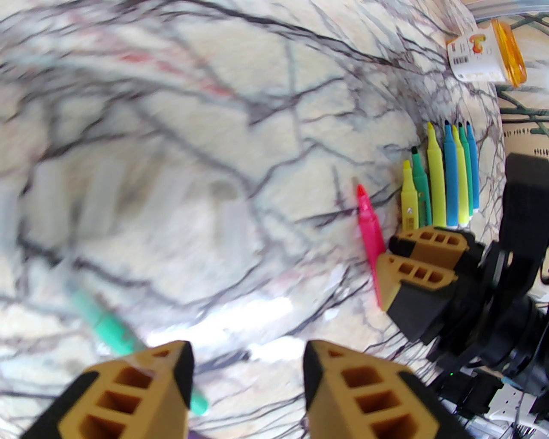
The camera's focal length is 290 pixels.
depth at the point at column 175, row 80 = 136 millimetres
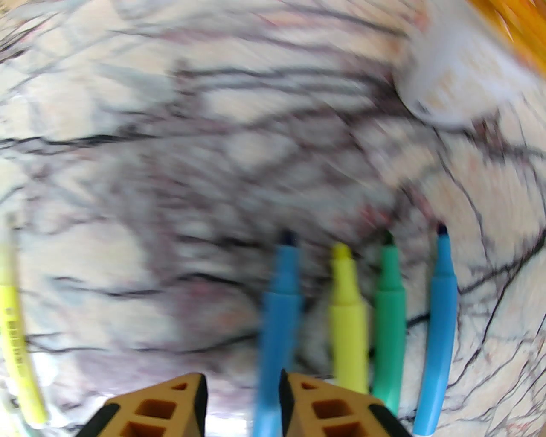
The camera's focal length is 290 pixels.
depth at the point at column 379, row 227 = 125 millimetres
